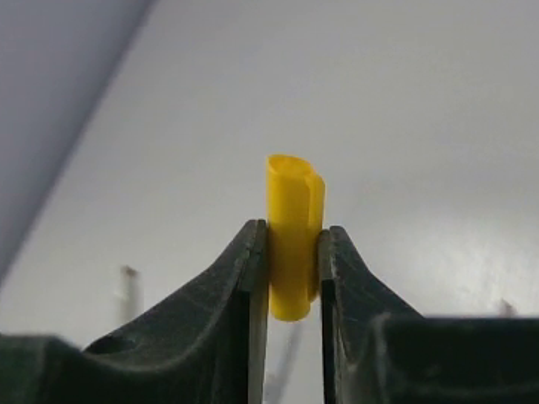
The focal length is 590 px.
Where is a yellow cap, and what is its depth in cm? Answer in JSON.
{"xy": [296, 187], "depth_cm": 14.1}
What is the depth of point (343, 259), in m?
0.12
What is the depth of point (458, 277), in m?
0.32
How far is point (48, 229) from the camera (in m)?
0.71
